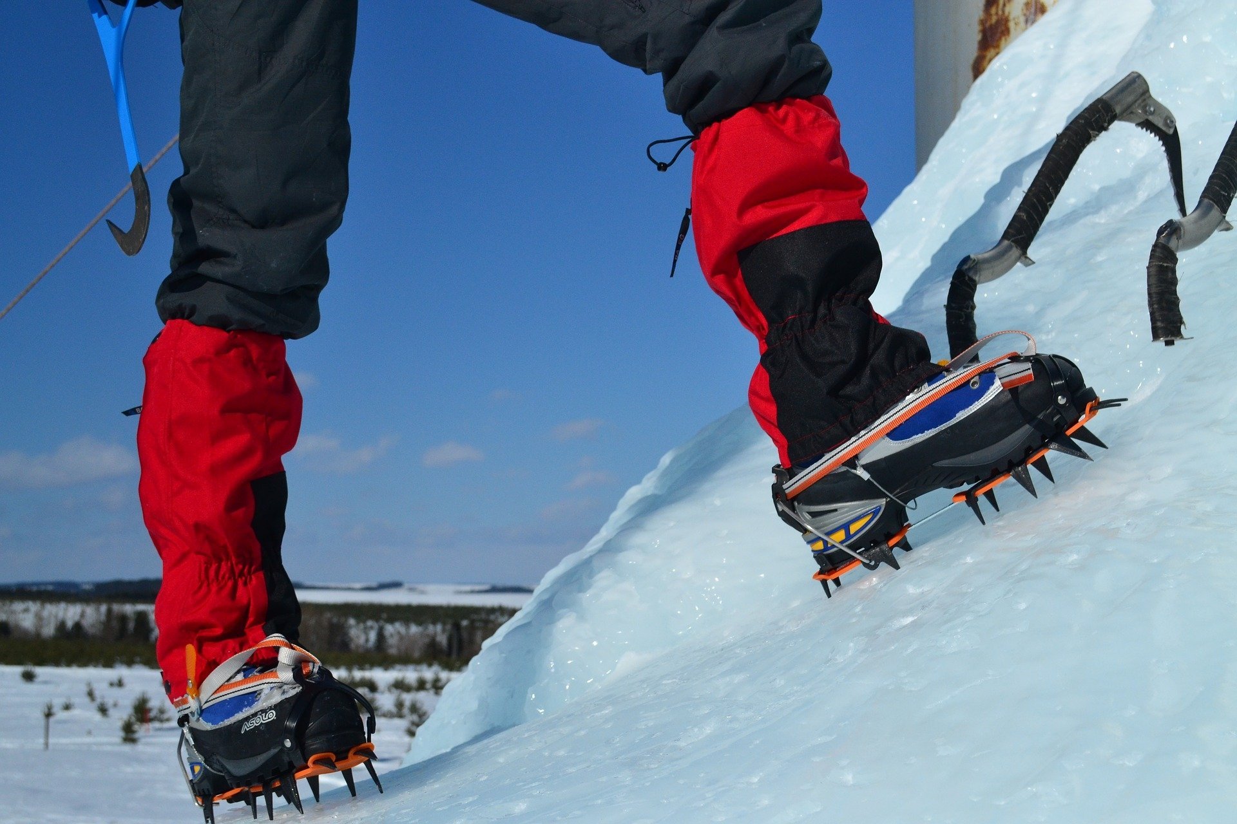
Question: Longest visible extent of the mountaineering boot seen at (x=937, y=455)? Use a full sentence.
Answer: In real life, the mountaineering boot seen at (x=937, y=455) is about 30.0 centimetres long.

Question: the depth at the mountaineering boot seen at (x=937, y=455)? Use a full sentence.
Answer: The estimated depth of the mountaineering boot seen at (x=937, y=455) from the camera is 126.9 centimetres.

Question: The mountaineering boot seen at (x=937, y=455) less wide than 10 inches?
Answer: yes

